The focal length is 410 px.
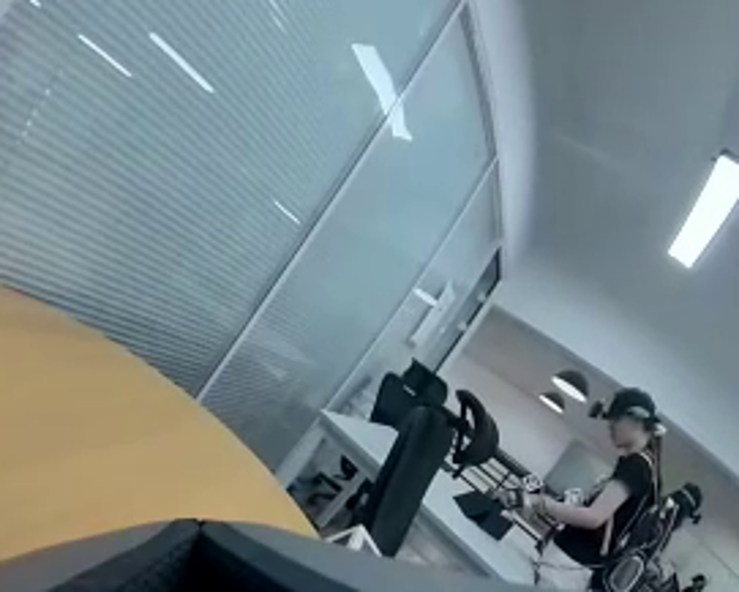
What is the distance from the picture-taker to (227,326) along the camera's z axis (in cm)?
130.4

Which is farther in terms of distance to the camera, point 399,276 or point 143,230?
point 399,276

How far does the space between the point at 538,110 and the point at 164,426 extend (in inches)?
115.03

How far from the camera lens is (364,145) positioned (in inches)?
56.43

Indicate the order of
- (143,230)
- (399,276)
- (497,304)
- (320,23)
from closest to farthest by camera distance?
1. (143,230)
2. (320,23)
3. (399,276)
4. (497,304)

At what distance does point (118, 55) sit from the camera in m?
0.642

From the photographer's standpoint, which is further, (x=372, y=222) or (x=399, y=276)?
(x=399, y=276)

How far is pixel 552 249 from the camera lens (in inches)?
167.20

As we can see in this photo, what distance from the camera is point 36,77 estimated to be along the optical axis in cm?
52.9

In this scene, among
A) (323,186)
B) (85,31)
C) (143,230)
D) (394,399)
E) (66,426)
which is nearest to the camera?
(66,426)

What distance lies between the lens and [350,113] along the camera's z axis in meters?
1.298

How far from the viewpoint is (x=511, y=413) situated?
14.844 feet

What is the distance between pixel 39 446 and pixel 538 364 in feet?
15.192

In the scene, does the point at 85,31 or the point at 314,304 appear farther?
the point at 314,304

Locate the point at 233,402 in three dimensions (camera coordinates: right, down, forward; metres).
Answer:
(-0.526, 0.431, 1.556)

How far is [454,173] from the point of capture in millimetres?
2136

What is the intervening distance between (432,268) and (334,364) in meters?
0.834

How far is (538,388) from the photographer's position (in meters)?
4.438

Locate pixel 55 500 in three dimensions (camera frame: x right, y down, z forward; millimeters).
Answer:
(-304, 216, 305)

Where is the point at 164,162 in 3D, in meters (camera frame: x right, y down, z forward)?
(-0.444, -0.319, 0.840)

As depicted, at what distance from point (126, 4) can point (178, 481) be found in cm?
87.0

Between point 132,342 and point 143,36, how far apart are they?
777mm

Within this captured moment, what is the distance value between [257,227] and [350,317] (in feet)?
2.904
